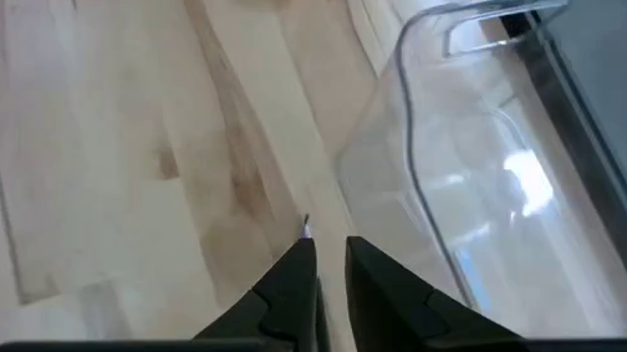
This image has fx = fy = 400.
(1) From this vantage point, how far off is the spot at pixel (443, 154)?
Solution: 0.276m
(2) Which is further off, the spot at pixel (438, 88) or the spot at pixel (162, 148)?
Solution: The spot at pixel (438, 88)
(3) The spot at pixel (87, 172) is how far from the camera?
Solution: 0.214m
